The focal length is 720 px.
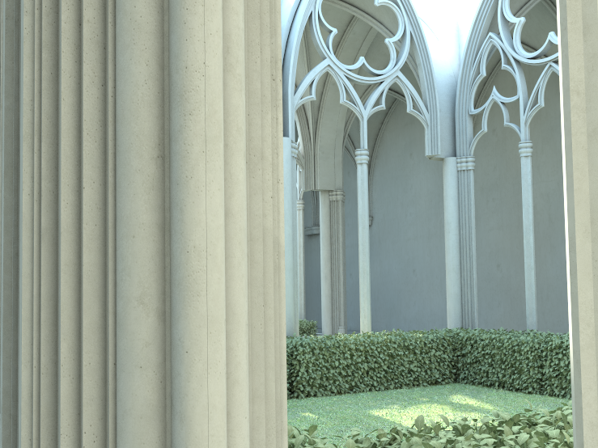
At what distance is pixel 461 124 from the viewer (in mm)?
13362

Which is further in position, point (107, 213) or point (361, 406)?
point (361, 406)

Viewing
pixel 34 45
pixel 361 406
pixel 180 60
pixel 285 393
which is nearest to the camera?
pixel 180 60

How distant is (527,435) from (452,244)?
10.2 meters

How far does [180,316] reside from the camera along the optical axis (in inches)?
63.2

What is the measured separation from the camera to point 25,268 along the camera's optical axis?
5.62ft

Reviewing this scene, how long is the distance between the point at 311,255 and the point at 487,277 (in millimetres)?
9337

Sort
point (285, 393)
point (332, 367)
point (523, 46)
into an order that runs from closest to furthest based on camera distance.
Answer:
point (285, 393)
point (332, 367)
point (523, 46)

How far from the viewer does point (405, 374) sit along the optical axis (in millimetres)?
11146

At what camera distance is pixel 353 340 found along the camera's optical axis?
10766 millimetres

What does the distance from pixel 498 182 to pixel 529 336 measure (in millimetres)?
8496

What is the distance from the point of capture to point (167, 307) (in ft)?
5.43

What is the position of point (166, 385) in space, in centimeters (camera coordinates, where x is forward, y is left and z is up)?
(164, 30, -37)

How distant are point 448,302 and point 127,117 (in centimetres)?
1199

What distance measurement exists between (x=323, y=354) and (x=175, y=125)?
9.20 meters

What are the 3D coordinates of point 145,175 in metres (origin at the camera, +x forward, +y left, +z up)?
(1.67, 0.35, 0.11)

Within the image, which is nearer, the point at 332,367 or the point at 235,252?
the point at 235,252

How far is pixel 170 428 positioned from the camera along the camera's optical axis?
162cm

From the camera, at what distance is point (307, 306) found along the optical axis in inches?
1061

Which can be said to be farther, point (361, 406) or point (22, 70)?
point (361, 406)

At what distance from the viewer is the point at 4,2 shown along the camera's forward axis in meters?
2.17

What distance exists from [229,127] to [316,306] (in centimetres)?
2482

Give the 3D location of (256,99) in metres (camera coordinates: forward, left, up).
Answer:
(1.94, 0.11, 0.33)
